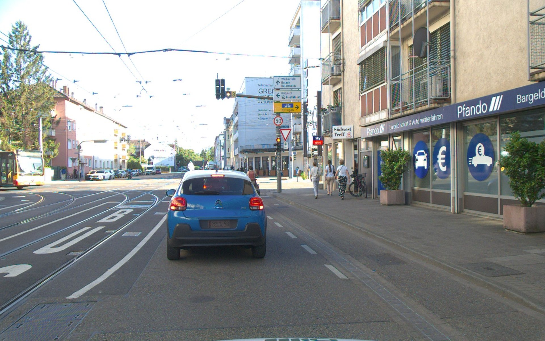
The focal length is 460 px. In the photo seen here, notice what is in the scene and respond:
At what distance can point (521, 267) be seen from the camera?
6426 millimetres

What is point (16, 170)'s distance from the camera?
34687 mm

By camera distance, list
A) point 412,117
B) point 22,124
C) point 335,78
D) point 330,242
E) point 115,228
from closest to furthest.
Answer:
point 330,242, point 115,228, point 412,117, point 335,78, point 22,124

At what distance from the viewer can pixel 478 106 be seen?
11.2 metres

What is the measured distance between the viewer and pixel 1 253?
336 inches

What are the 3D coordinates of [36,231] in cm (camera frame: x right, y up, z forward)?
(-591, -149, 1126)

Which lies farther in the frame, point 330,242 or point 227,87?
point 227,87

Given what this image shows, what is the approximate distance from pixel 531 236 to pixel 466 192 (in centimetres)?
410

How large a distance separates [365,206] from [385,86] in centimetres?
428

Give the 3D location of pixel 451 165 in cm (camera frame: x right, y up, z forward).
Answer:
(511, 5, 1342)

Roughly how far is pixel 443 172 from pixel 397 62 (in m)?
4.62

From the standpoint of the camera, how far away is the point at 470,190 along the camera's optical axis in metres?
12.6

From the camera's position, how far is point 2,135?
2343 inches

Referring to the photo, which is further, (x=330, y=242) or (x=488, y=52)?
(x=488, y=52)

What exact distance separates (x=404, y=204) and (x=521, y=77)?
653 centimetres

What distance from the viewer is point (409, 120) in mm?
15009

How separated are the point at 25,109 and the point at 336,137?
5137cm

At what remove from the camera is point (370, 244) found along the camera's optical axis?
922cm

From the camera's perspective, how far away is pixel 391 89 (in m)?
16.2

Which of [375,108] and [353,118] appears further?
[353,118]

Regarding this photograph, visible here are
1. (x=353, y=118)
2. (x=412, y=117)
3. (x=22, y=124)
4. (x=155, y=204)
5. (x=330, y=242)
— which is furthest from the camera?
(x=22, y=124)

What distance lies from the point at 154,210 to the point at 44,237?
6.22 meters

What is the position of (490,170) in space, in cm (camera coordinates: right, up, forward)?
(546, -6, 1169)
